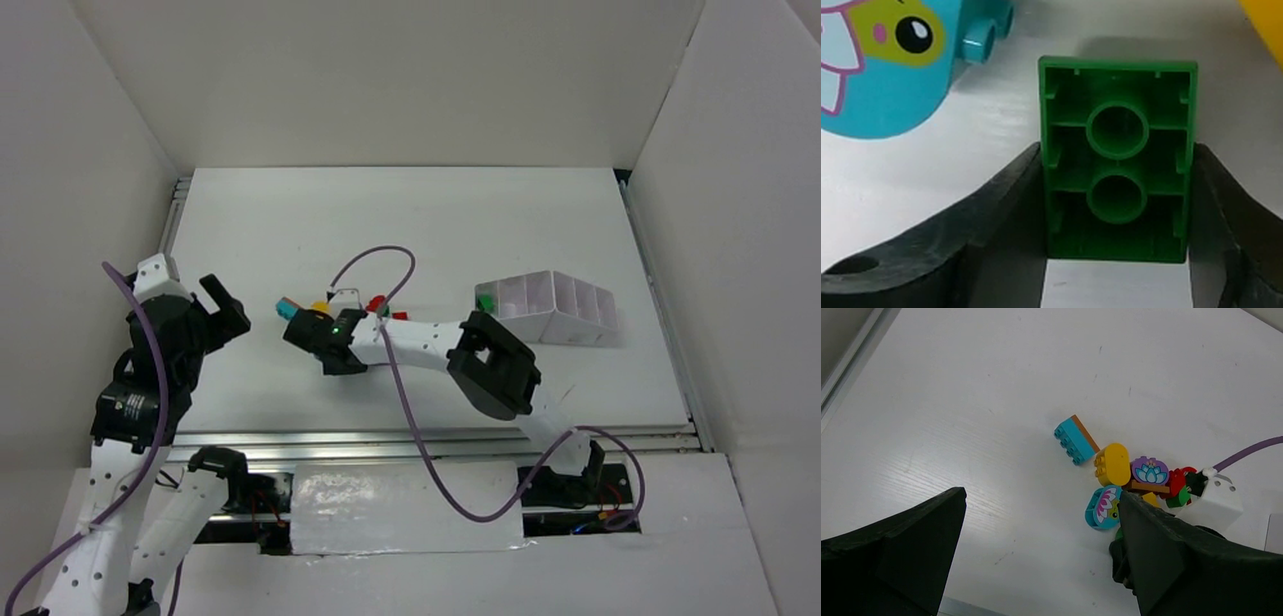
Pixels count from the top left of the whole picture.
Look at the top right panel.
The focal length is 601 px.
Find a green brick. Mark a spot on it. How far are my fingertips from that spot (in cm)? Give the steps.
Where the fingertips would meet: at (1118, 159), depth ≈ 14.9 cm
Green brick: at (1117, 160), depth ≈ 13.5 cm
Ahead = object depth - fingertip depth = 13.5 - 14.9 = -1.4 cm
Right of the fingertips ≈ 0.0 cm
Down from the fingertips ≈ -0.1 cm
Total distance = sqrt(ahead^2 + right^2 + down^2) = sqrt((-1.4)^2 + 0.0^2 + (-0.1)^2) = 1.4 cm
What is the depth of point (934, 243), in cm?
8.5
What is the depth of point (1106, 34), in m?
0.138
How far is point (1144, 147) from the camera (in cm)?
13.9
